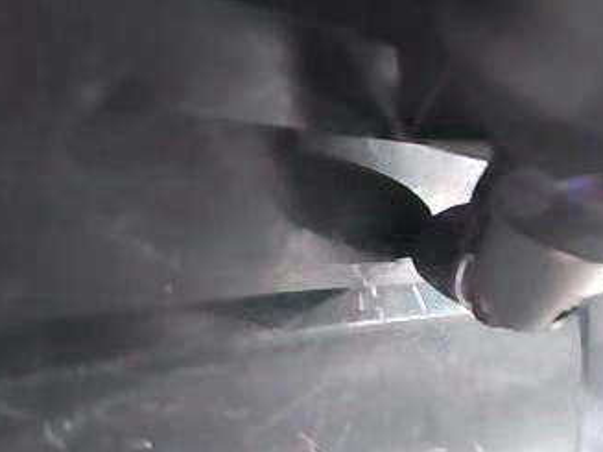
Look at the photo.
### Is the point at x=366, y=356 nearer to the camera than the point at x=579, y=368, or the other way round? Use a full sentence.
For the point at x=579, y=368 versus the point at x=366, y=356, closer to the camera is the point at x=366, y=356.

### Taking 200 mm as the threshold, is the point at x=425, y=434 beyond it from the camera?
no

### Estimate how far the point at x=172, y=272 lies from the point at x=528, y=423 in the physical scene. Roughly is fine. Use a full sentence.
The Euclidean distance from the point at x=528, y=423 to the point at x=172, y=272 measures 88 mm.

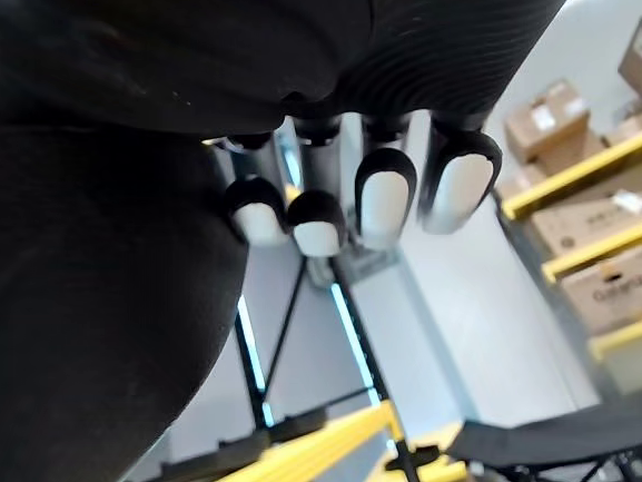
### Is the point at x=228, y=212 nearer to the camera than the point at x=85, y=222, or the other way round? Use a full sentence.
For the point at x=85, y=222 versus the point at x=228, y=212, closer to the camera is the point at x=85, y=222.

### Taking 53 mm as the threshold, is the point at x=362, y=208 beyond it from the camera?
yes

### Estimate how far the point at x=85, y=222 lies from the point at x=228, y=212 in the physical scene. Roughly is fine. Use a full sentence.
The Euclidean distance from the point at x=228, y=212 to the point at x=85, y=222 measures 36 mm.

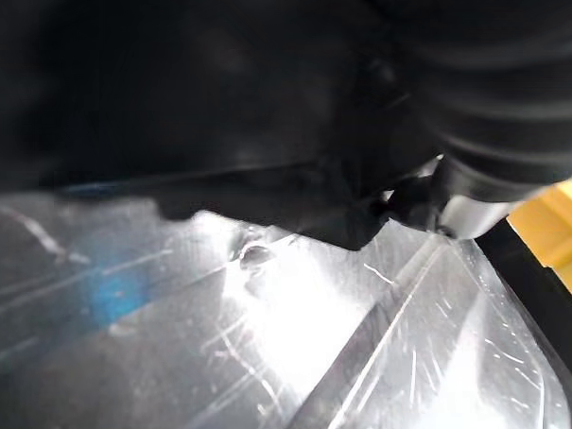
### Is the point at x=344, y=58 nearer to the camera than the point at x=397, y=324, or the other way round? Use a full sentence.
For the point at x=397, y=324 versus the point at x=344, y=58, closer to the camera is the point at x=344, y=58.

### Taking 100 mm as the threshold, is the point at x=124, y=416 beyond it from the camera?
no

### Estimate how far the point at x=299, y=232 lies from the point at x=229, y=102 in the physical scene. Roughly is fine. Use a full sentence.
The Euclidean distance from the point at x=229, y=102 to the point at x=299, y=232 measures 47 mm.

